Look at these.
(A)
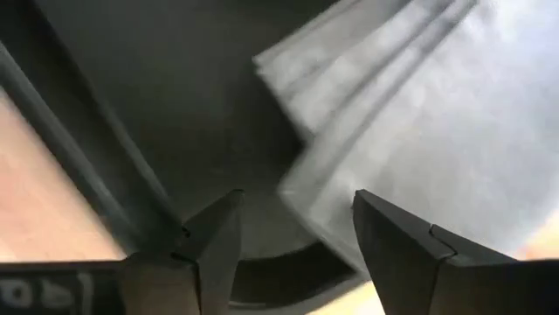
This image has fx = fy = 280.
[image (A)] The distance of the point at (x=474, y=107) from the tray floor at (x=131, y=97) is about 6.3 inches.
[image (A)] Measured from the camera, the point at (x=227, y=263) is 3.2 inches away.
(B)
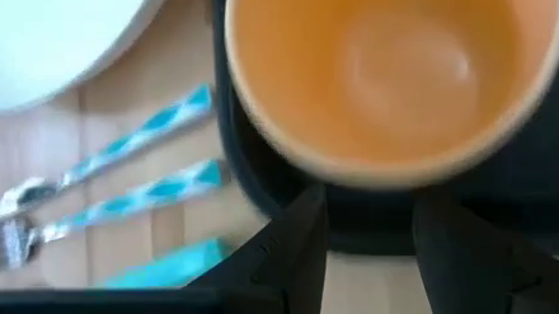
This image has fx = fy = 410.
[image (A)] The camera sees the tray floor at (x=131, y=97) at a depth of 5.1 inches.
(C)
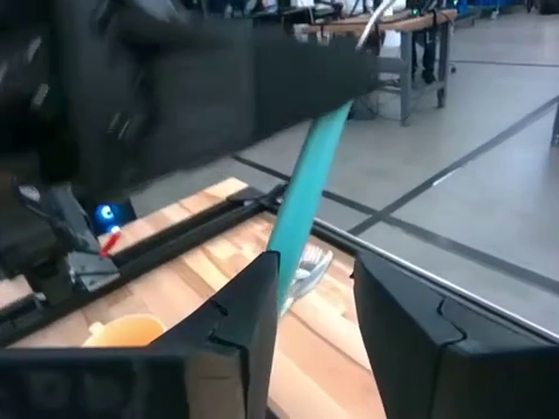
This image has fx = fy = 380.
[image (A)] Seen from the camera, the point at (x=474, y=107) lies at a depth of 5.2 inches.
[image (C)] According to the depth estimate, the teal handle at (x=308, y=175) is 4.3 inches from the camera.
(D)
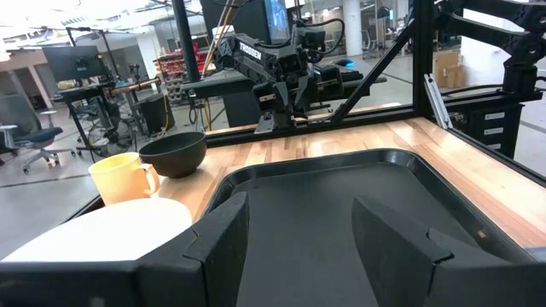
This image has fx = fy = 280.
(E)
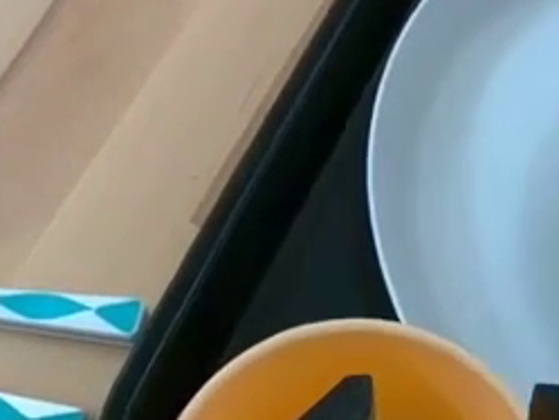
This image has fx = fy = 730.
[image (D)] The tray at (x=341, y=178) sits 20.5 inches from the camera.
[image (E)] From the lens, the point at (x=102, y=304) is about 9.8 inches away.
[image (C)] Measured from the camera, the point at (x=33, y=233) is 19.2 inches away.
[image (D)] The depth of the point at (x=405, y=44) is 28.5 inches.
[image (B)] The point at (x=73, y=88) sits 10.5 inches from the camera.
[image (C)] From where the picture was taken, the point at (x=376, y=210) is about 87.3 inches away.
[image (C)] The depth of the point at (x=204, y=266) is 23.9 inches.
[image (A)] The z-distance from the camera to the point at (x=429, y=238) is 2.6 inches.
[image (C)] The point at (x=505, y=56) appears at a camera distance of 172.1 inches.
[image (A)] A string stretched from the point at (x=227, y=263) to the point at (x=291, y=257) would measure 2.7 inches.
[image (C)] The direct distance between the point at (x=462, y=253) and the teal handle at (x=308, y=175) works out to 74.7 inches.
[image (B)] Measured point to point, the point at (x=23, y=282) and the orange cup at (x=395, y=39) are 11.0 inches apart.
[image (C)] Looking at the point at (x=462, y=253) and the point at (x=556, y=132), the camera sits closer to the point at (x=462, y=253).
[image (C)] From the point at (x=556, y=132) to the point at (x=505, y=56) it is 91.1 inches.
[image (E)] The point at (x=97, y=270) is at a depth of 10.4 inches.
